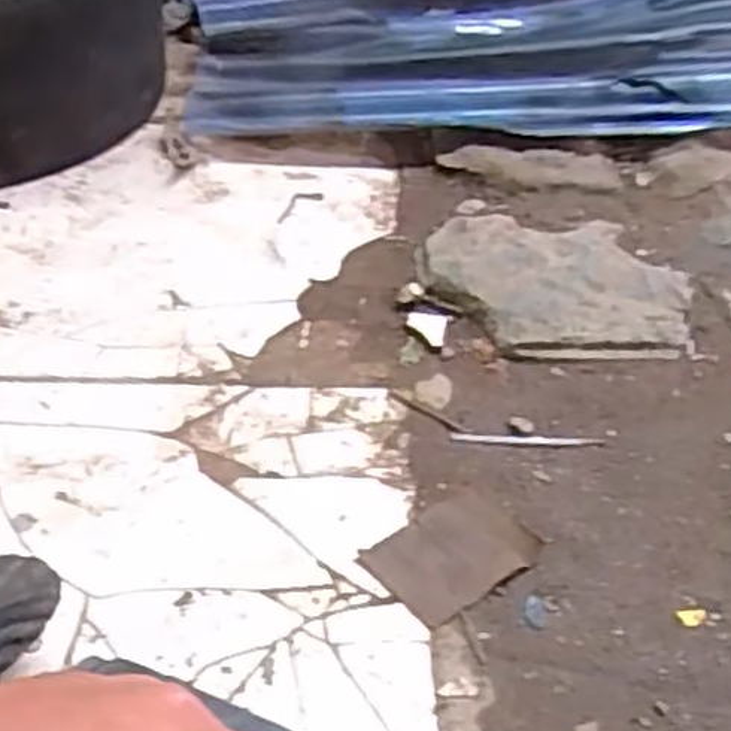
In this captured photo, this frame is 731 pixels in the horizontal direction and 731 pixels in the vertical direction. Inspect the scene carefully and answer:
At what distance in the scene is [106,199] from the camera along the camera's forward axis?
98.3 cm

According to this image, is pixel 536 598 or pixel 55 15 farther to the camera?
pixel 55 15

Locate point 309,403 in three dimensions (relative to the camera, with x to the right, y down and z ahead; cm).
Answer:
(-4.1, 3.0, 76.7)

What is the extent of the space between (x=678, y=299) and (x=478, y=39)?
43.7cm

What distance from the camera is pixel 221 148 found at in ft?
3.47

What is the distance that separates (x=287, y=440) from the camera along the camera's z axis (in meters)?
0.74

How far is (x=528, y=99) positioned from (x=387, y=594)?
1.969 ft

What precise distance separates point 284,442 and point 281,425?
1.8 cm

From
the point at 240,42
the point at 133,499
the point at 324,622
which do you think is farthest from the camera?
the point at 240,42

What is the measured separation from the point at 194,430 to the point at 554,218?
1.264 ft

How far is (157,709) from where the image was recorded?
310mm

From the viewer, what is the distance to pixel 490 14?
115.7 cm

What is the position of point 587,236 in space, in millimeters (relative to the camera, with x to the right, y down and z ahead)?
(192, -108, 914)

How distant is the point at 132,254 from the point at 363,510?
0.36m

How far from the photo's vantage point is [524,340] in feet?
2.64

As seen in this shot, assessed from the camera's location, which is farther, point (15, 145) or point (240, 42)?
point (240, 42)

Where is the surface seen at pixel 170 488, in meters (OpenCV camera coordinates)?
(-0.131, 0.084, 0.696)

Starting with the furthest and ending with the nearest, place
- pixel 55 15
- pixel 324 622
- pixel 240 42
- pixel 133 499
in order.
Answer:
pixel 240 42 > pixel 55 15 > pixel 133 499 > pixel 324 622

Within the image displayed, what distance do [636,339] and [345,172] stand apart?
363 millimetres

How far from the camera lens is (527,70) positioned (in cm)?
108.7

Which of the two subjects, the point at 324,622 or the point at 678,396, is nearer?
the point at 324,622

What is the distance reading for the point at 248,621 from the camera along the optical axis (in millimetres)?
611

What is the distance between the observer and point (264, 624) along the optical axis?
24.00 inches
